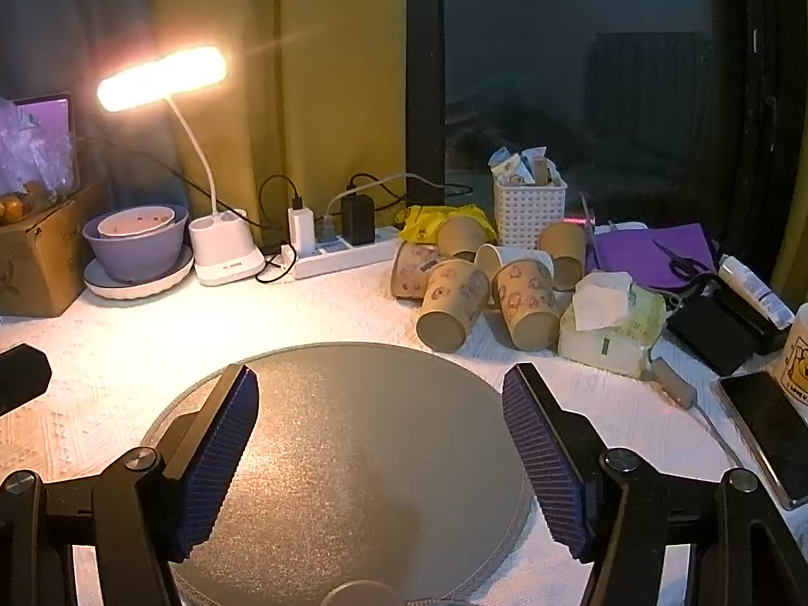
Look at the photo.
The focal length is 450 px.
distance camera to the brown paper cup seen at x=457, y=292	45.1 centimeters.
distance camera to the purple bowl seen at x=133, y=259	55.1 centimeters.
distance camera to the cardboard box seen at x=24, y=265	45.5 centimeters.
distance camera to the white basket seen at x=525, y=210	61.4 centimeters.
